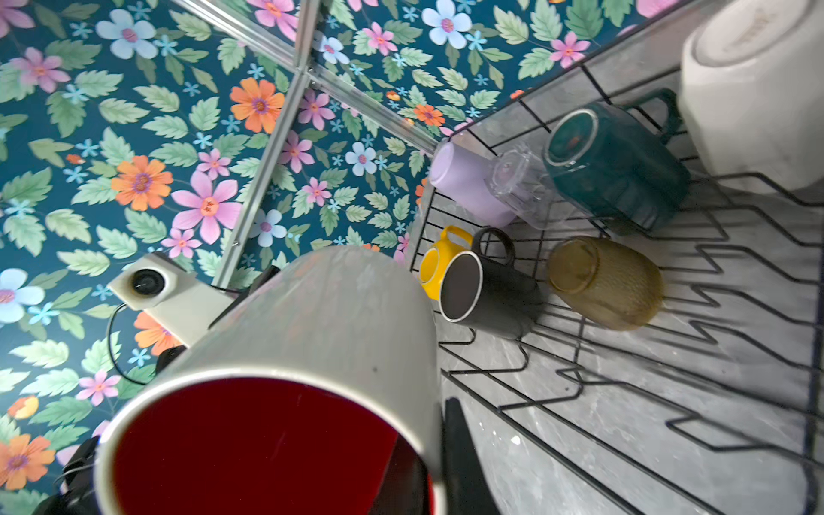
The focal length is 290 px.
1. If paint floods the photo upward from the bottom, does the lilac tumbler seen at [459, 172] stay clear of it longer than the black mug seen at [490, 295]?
yes
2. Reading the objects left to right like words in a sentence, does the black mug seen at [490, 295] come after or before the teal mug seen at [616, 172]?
before
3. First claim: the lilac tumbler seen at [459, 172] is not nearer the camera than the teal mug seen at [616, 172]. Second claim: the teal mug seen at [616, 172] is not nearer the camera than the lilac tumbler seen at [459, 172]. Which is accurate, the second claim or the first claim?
the first claim
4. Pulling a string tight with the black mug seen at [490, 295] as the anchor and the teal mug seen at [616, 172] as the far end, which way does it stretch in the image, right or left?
right
